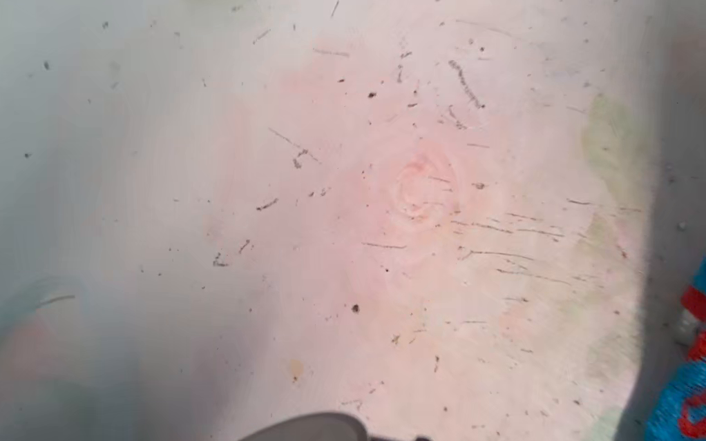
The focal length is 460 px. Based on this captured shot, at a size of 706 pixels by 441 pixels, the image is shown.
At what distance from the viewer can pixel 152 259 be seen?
21.8 centimetres

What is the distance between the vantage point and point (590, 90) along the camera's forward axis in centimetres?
21.0

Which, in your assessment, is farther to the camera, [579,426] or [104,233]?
[104,233]

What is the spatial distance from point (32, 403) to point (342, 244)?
13.8 cm

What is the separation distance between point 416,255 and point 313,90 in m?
0.092

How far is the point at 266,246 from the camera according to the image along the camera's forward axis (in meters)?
0.212

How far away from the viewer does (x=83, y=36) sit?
0.833 feet

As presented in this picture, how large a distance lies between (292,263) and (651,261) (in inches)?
6.10

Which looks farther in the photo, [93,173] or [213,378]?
[93,173]

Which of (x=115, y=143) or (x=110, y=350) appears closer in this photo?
(x=110, y=350)

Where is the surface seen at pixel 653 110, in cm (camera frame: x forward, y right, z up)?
(20.4, 14.3, 4.9)

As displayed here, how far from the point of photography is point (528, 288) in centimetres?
19.3

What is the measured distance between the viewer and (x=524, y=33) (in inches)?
8.71

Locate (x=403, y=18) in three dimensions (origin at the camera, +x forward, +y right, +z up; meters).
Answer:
(0.231, 0.026, 0.097)

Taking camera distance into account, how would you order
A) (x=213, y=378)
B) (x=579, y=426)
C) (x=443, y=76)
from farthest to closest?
(x=443, y=76), (x=213, y=378), (x=579, y=426)

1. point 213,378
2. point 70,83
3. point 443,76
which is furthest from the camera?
point 70,83

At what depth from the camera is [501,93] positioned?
21.5 centimetres

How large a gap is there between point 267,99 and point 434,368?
141 millimetres

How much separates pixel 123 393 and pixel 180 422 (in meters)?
0.027

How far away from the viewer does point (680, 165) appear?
19.6 centimetres

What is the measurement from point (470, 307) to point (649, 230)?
0.085 m

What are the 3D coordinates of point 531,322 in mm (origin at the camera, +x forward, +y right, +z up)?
(189, 75, -40)

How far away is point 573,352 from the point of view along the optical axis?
0.185 m
